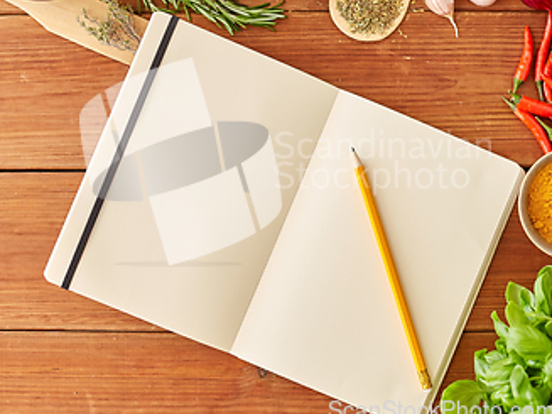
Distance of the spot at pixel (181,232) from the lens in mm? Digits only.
530
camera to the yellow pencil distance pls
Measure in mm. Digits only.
517
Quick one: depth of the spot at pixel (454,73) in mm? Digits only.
542
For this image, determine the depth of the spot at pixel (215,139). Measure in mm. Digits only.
534
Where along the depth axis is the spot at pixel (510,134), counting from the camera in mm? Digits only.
537
